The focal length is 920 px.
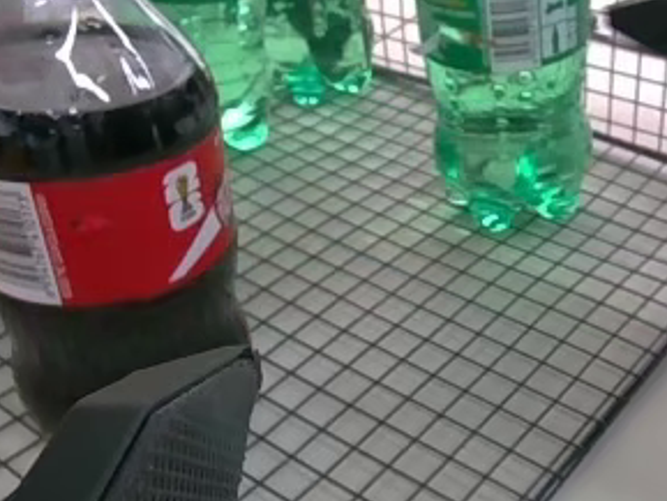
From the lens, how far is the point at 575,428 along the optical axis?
266 millimetres

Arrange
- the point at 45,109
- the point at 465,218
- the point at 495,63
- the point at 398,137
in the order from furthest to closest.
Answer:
1. the point at 398,137
2. the point at 465,218
3. the point at 495,63
4. the point at 45,109

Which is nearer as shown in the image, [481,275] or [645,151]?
[481,275]

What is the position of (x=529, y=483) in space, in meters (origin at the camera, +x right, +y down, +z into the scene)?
(0.055, 0.066, 0.250)

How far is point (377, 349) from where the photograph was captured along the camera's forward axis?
11.92 inches

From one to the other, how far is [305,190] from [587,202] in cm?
11.7

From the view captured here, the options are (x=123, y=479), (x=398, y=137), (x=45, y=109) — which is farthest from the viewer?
(x=398, y=137)

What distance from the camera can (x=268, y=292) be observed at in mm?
333

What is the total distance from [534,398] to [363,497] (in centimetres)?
6.4

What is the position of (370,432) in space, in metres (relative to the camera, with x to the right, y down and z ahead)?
(0.011, 0.054, 0.272)

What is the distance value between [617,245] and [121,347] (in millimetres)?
196

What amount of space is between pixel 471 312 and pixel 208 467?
9.18 inches

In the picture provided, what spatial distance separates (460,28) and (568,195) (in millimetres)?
85

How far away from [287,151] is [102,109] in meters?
0.213

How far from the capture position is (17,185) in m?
0.208

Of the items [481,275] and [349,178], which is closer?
[481,275]

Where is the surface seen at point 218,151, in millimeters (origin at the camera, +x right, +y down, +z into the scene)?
(-27, -23, 228)

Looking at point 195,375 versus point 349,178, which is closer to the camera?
point 195,375

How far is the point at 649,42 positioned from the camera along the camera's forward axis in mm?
253

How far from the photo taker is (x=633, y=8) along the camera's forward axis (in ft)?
0.820

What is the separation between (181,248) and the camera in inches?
8.81

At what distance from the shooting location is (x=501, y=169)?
0.337 meters

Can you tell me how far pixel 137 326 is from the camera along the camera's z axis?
229 millimetres
